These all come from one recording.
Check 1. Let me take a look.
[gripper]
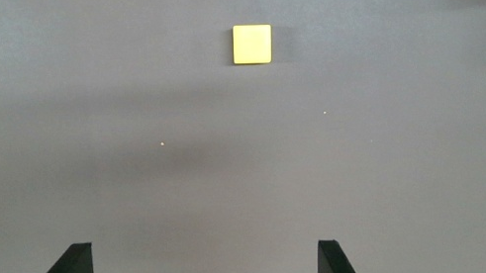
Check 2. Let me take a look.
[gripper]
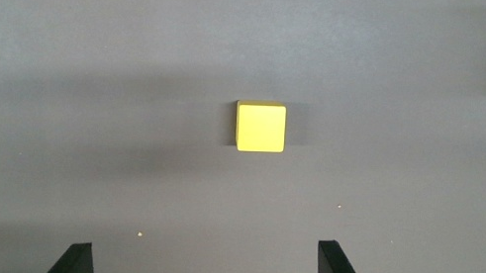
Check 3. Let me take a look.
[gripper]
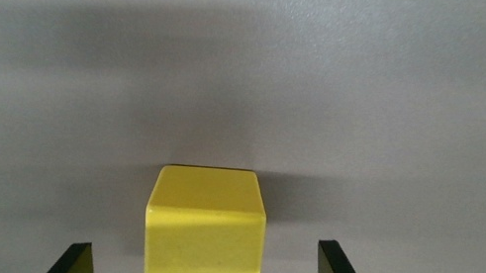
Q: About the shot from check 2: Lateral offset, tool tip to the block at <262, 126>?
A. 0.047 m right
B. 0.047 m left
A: A
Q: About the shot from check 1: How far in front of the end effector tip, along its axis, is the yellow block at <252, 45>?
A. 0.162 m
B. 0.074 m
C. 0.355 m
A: C
